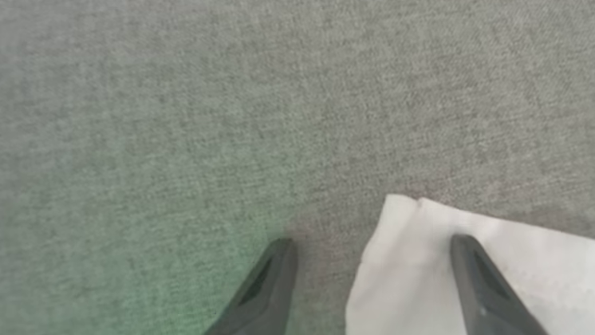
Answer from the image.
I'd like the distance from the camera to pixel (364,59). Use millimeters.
It's 107 mm away.
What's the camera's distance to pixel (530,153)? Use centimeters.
Its depth is about 9.8 cm.
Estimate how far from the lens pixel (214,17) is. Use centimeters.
Estimated at 11.5 cm.
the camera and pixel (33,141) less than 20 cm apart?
yep
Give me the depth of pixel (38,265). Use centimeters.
Approximately 11.0 cm.
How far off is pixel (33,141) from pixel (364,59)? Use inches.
About 3.5 in apart.
